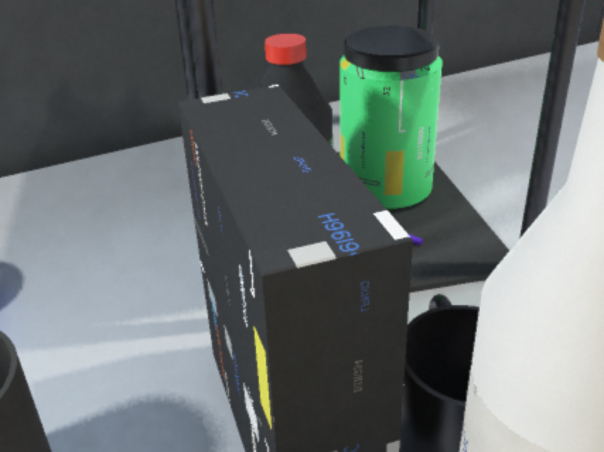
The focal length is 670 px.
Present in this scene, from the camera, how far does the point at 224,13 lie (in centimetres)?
76.8

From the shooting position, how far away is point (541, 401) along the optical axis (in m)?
0.240

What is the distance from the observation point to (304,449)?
31.4 cm

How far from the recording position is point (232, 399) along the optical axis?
1.431 ft

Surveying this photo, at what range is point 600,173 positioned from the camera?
0.694 feet

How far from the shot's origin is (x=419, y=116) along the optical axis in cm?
59.1

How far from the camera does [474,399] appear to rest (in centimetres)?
27.8

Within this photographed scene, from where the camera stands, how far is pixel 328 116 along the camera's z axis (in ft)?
1.683
